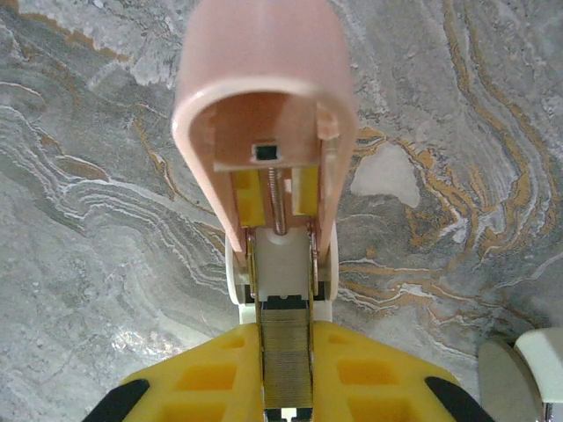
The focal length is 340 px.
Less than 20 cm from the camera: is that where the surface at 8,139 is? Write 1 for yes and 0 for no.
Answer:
1
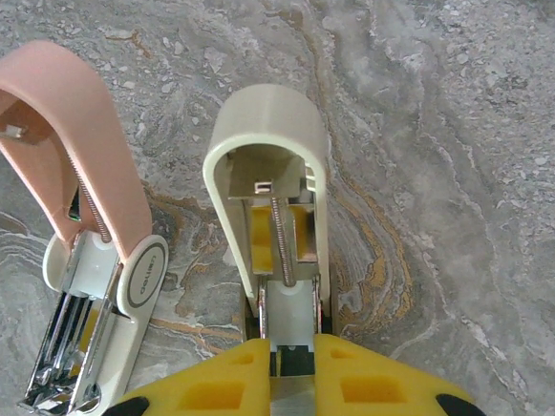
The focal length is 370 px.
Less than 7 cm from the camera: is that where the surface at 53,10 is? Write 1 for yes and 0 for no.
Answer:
0
